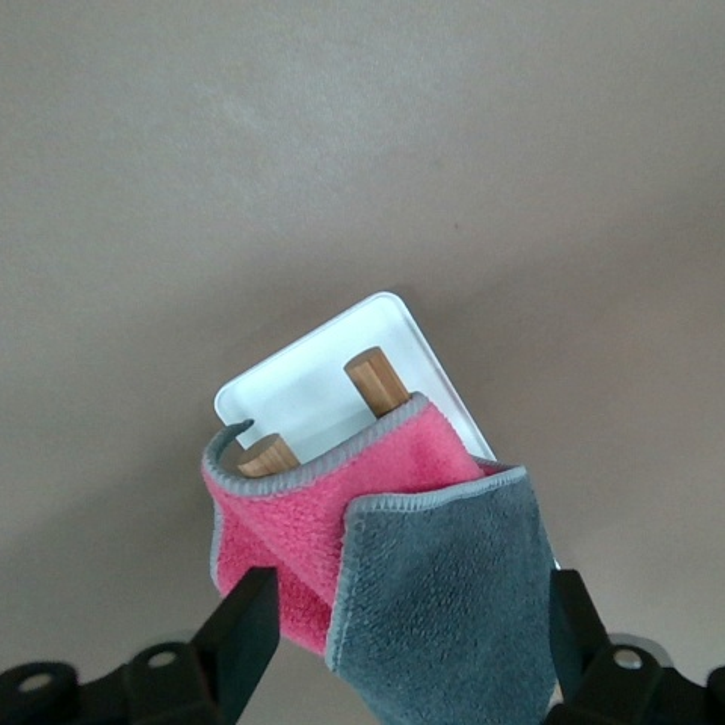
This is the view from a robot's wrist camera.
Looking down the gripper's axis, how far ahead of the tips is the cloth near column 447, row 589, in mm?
28 millimetres
